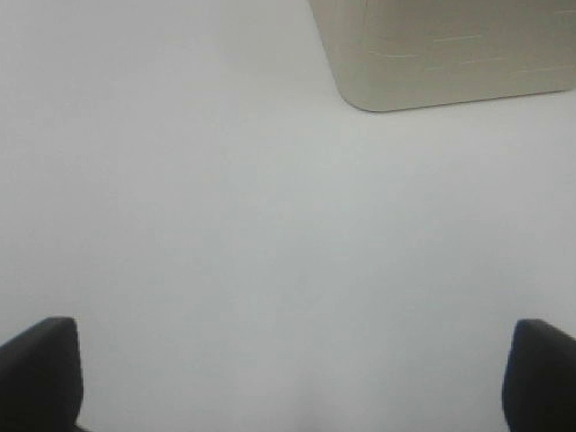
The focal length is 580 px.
Please determine whether the surface at (194,48) is closer to the camera than the surface at (191,262).
A) Yes
B) No
Answer:
B
What is the distance between the camera and the surface at (255,132)?
A) 45.1 cm
B) 21.7 cm
C) 31.2 cm
Answer:
A
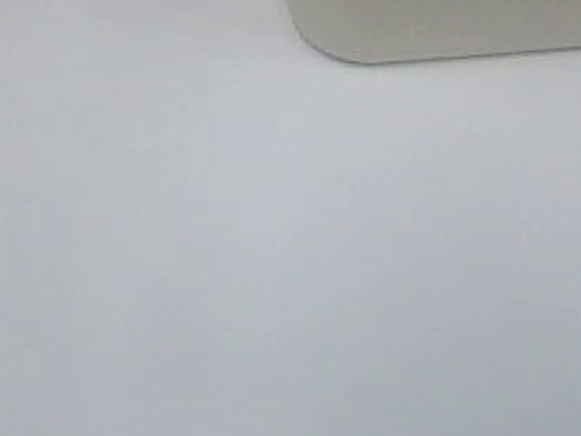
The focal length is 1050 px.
Please determine whether the surface at (310,38) is closer to the camera than the surface at (95,291).
A) No
B) Yes
Answer:
A
What is the distance between the camera and the surface at (110,57)?
A) 45.9 cm
B) 27.8 cm
Answer:
A
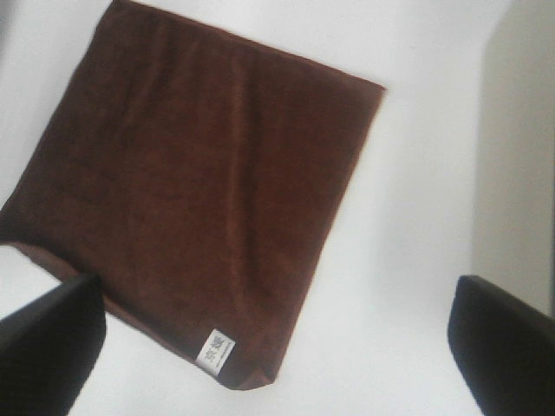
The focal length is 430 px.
Please determine whether the surface at (29,63) is closer to the camera than the surface at (226,264).
A) Yes
B) No
Answer:
B
What is the distance between the camera and the surface at (344,48)?
A) 23.7 cm
B) 42.4 cm
Answer:
B
